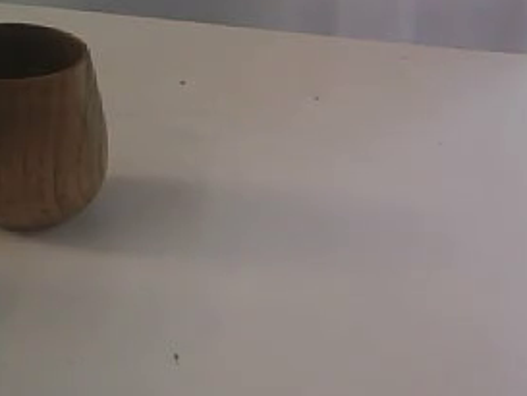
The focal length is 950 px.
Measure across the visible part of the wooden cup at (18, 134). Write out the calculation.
True span ≈ 9.8 cm
Edge pixels: (18, 24), (18, 230)
Span in the image = 230 − 24 = 206 px
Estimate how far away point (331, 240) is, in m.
0.484
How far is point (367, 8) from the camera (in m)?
0.743
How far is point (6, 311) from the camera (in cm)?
40.8
